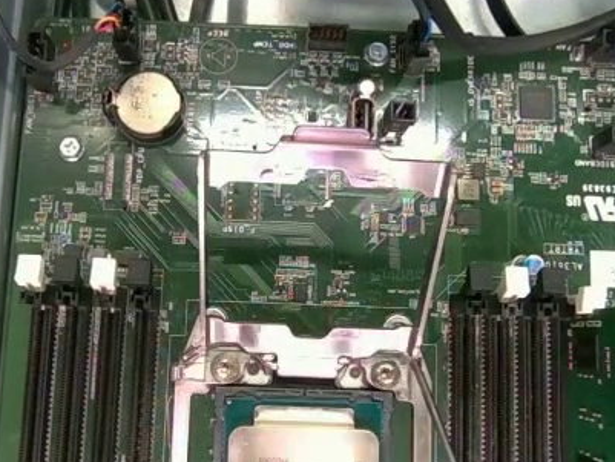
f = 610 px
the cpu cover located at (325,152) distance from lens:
7.5 inches
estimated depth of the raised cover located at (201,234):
7.2 inches
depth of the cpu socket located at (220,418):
6.7 inches
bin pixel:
not in frame
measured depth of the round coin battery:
7.2 inches
